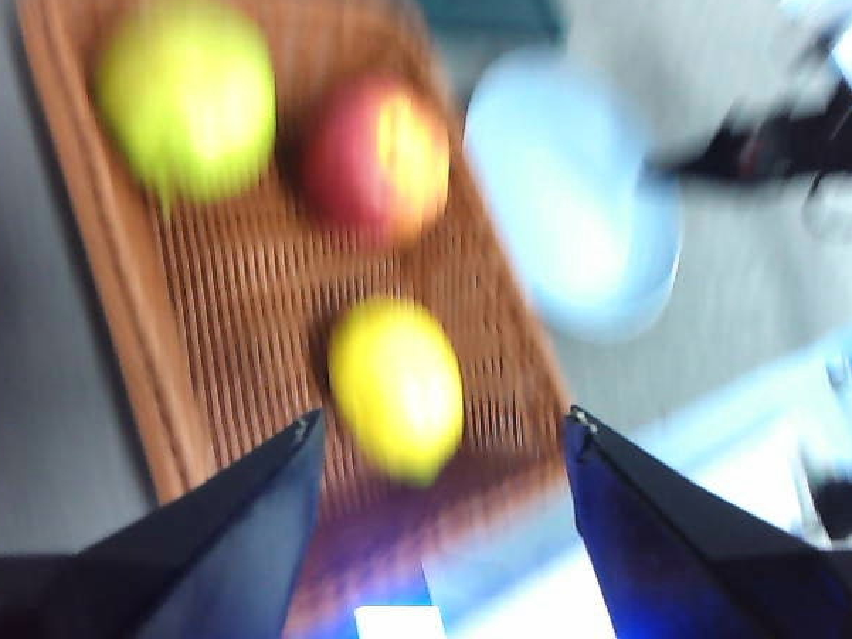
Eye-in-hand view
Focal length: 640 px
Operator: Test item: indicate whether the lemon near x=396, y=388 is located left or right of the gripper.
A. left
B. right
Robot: A. left
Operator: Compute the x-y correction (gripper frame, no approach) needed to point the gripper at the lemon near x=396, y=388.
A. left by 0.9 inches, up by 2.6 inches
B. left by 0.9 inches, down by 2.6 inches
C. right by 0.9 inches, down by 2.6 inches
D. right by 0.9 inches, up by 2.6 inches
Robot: B. left by 0.9 inches, down by 2.6 inches
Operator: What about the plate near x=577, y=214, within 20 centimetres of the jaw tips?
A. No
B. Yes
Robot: A. No
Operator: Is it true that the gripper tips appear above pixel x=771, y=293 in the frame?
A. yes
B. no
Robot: B. no
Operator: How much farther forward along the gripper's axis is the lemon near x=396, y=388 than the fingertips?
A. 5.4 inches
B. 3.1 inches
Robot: A. 5.4 inches
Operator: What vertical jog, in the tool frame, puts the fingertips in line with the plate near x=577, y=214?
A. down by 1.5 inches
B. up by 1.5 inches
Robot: A. down by 1.5 inches
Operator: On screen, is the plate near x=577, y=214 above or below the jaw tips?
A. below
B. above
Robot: B. above
